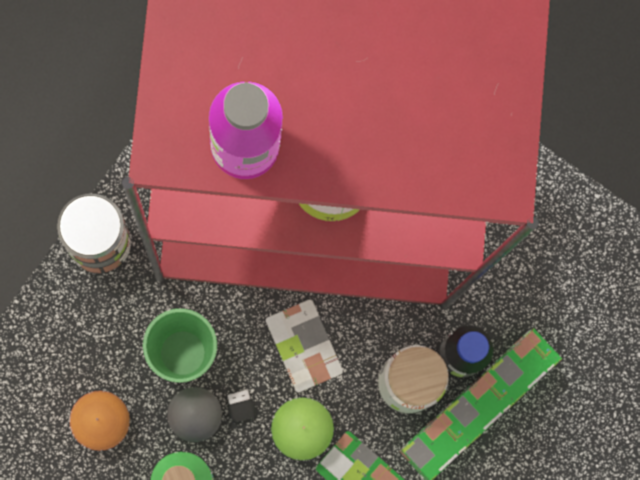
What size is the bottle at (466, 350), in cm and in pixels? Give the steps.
True size ~ 4.7 cm
Edge pixels: (456, 330), (477, 371)
Size in pixels = sqrt((477 - 456)**2 + (371 - 330)**2) = 46 px
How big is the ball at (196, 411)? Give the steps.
True size ~ 5.5 cm
Edge pixels: (175, 433), (213, 395)
Size in pixels = sqrt((213 - 175)**2 + (433 - 395)**2) = 54 px
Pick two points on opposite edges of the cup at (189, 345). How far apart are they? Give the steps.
True size ~ 7.4 cm
Edge pixels: (143, 345), (216, 345)
Size in pixels = 216 - 143 = 73 px
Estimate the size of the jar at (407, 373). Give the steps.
True size ~ 6.3 cm
Edge pixels: (391, 357), (435, 402)
Size in pixels = sqrt((435 - 391)**2 + (402 - 357)**2) = 63 px
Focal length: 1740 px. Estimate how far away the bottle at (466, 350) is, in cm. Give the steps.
Distance from the camera = focal length * true size / size in pixels = 1740 * 4.7 / 46 = 177.8 cm
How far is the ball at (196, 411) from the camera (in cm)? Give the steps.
Distance from the camera = focal length * true size / size in pixels = 1740 * 5.5 / 54 = 177.2 cm
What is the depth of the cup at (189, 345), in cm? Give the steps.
Distance from the camera = focal length * true size / size in pixels = 1740 * 7.4 / 73 = 176.4 cm
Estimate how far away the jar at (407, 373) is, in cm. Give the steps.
Distance from the camera = focal length * true size / size in pixels = 1740 * 6.3 / 63 = 174.0 cm
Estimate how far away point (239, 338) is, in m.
1.850
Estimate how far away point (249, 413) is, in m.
1.827
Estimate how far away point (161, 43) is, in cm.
131.6
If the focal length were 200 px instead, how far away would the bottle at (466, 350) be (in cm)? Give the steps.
Distance from the camera = focal length * true size / size in pixels = 200 * 4.7 / 46 = 20.4 cm
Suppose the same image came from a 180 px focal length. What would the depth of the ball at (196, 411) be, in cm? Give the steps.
Distance from the camera = focal length * true size / size in pixels = 180 * 5.5 / 54 = 18.3 cm
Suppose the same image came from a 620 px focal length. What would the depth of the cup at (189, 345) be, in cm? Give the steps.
Distance from the camera = focal length * true size / size in pixels = 620 * 7.4 / 73 = 62.8 cm
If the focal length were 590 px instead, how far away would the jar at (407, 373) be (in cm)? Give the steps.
Distance from the camera = focal length * true size / size in pixels = 590 * 6.3 / 63 = 59.0 cm
